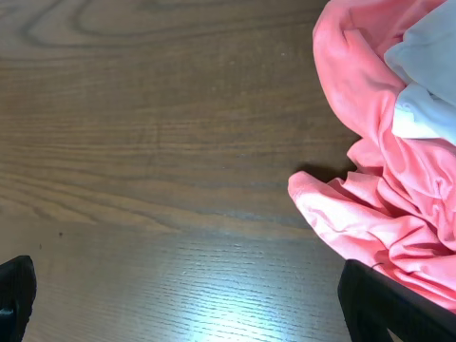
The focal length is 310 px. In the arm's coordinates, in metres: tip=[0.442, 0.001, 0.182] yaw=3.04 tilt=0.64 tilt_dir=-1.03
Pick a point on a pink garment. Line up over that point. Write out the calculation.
Pink garment: at (395, 218)
Going straight down, the gripper lands at: (277, 223)
Offset right in the picture ≈ 0.085 m
Offset up in the picture ≈ 0.010 m
Picture right, in the arm's axes = (cos(yaw), sin(yaw)) = (cos(3.04), sin(3.04)) = (-0.995, 0.101)
Picture up, in the arm's axes = (-sin(yaw), cos(yaw)) = (-0.101, -0.995)
Move = offset right × picture right + offset up × picture up = 0.085 × (-0.995, 0.101) + 0.010 × (-0.101, -0.995) = (-0.086, -0.001) m
Target = tip + move = (0.442, 0.001) + (-0.086, -0.001) = (0.356, 0.000) m
Distance to move = √((-0.086)² + (-0.001)²) = 0.086 m
Lined up already (within 0.02 m)? 0.086 ≥ 0.02, so no
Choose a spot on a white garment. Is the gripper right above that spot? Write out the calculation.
White garment: at (442, 58)
Going straight down, the gripper lands at: (277, 223)
Offset right in the picture ≈ 0.110 m
Offset up in the picture ≈ 0.113 m
Picture right, in the arm's axes = (cos(yaw), sin(yaw)) = (cos(3.04), sin(3.04)) = (-0.995, 0.101)
Picture up, in the arm's axes = (-sin(yaw), cos(yaw)) = (-0.101, -0.995)
Move = offset right × picture right + offset up × picture up = 0.110 × (-0.995, 0.101) + 0.113 × (-0.101, -0.995) = (-0.121, -0.101) m
Target = tip + move = (0.442, 0.001) + (-0.121, -0.101) = (0.321, -0.100) m
Distance to move = √((-0.121)² + (-0.101)²) = 0.158 m
Lined up (within 0.02 m)? 0.158 ≥ 0.02, so no
